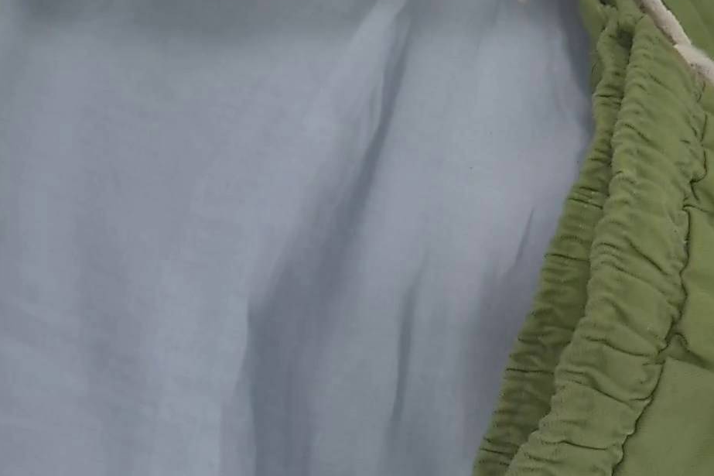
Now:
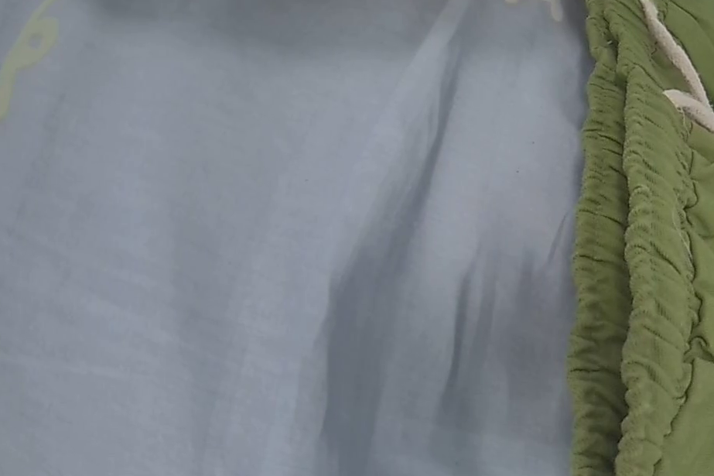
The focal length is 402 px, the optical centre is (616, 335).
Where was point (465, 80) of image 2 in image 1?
[414, 63]
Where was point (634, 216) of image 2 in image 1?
[609, 207]
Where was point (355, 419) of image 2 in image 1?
[287, 468]
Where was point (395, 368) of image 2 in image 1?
[331, 405]
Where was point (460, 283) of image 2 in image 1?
[406, 299]
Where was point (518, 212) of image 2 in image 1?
[475, 211]
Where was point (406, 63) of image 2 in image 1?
[346, 46]
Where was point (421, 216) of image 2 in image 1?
[358, 221]
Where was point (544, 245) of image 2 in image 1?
[506, 249]
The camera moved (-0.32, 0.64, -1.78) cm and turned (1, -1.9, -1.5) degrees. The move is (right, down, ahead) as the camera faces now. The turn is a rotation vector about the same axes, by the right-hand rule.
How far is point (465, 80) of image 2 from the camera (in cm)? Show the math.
Match in image 1: (414, 63)
Lens distortion: too large to triangulate
Depth ≈ 12.1 cm
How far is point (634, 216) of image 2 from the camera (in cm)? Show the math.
Match in image 1: (609, 207)
Lens distortion: small
Without the rotation = (609, 207) rotated by (-1, 1.9, 1.5) degrees = (626, 215)
Shift in x = 626 - 634 = -8 px, too small to triangulate
Depth ≈ 10.8 cm
